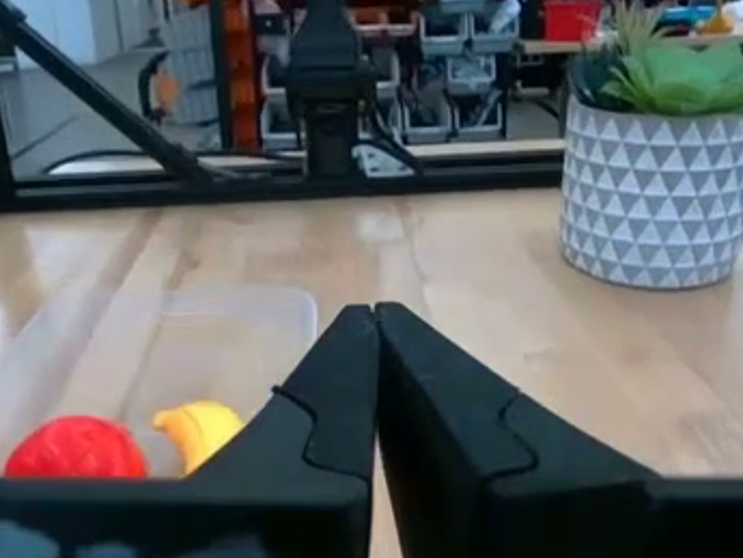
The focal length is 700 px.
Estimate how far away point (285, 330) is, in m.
0.471
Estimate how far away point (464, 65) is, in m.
2.113
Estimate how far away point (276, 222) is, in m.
0.664
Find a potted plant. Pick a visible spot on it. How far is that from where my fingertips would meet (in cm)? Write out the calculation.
Where the fingertips would meet: pixel (370, 330), depth: about 10.9 cm
Potted plant: pixel (666, 100), depth: about 45.5 cm
Forward = object depth - fingertip depth = 45.5 - 10.9 = 34.6 cm
Right of the fingertips: about 22.8 cm
Down from the fingertips: about -9.1 cm
Distance = sqrt(forward^2 + right^2 + down^2) = sqrt(34.6^2 + 22.8^2 + (-9.1)^2) = 42.4 cm
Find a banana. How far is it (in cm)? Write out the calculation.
Pixel: (201, 425)
Edges: (174, 443), (225, 408)
Span in pixels = sqrt((225 - 174)^2 + (443 - 408)^2) = 62 px
True span: about 2.9 cm
Distance from the camera = focal length * true span / span in pixels = 700 * 2.9 / 62 = 32.7 cm
